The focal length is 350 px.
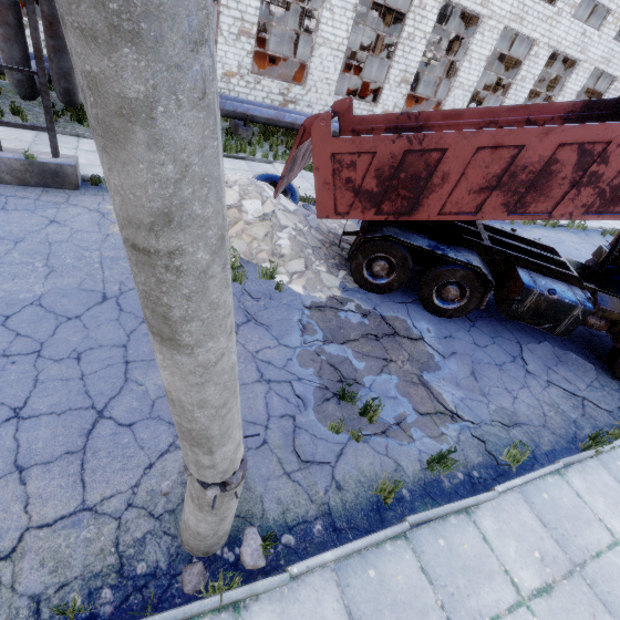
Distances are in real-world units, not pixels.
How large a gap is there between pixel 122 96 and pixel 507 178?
6424 millimetres

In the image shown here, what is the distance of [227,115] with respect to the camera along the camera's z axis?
43.9 feet

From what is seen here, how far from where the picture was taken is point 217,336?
161 centimetres

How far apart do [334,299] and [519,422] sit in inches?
153

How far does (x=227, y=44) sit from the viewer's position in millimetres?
15523

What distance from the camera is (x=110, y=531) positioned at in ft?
11.2

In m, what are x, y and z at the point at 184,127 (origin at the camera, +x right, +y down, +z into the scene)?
(-0.36, -0.52, 1.01)

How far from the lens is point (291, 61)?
1980 centimetres

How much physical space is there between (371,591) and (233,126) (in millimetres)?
15561

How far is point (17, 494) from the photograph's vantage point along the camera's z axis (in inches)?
135

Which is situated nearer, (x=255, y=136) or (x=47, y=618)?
(x=47, y=618)

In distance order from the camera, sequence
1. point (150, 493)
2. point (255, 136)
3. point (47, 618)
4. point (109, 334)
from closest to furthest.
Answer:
point (47, 618) < point (150, 493) < point (109, 334) < point (255, 136)

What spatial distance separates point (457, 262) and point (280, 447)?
5.15 metres

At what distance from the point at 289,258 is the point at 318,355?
2598 mm

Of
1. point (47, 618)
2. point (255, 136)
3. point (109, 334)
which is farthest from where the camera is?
point (255, 136)

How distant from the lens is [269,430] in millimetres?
4706

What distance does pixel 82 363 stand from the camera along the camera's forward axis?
4.71m

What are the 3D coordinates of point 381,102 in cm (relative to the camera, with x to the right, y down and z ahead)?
(398, -1158, 1976)

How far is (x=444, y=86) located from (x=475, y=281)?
136 ft

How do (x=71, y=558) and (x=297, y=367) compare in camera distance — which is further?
(x=297, y=367)

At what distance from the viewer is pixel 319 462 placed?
4458mm

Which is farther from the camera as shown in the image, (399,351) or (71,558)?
(399,351)

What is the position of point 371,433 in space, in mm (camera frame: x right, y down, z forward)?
(869, 1744, 5029)
